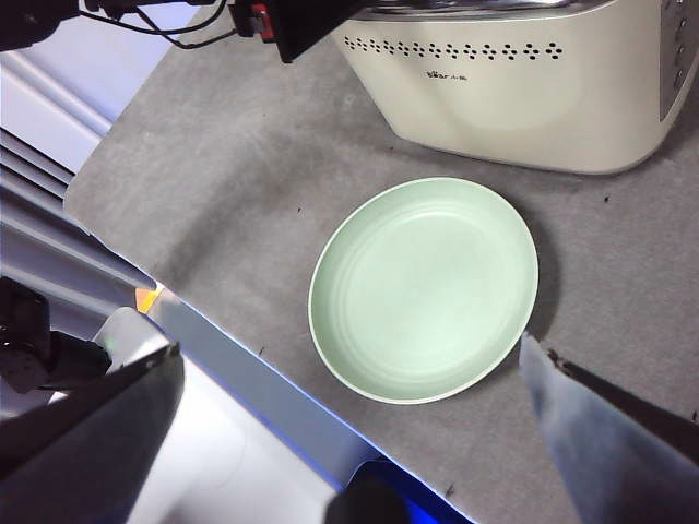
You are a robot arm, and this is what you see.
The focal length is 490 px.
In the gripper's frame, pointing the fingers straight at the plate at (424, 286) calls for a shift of 0.057m to the right and 0.099m down.
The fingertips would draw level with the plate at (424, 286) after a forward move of 0.264m.
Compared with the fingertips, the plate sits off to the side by 0.057m to the right.
